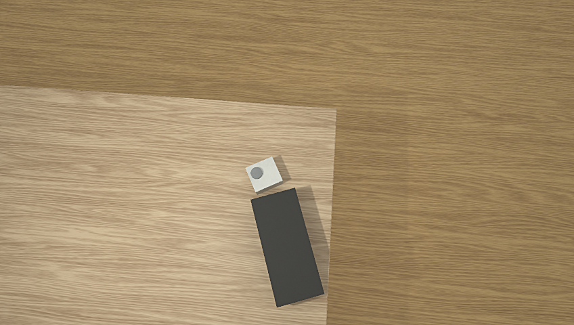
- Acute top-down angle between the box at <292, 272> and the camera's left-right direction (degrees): 75
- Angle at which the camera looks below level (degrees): 77
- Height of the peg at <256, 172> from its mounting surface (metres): 0.007
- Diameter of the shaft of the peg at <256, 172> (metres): 0.026
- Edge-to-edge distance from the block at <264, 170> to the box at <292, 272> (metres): 0.017
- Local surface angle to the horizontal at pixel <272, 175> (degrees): 0
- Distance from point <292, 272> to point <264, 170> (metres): 0.229
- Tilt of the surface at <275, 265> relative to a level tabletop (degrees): 0
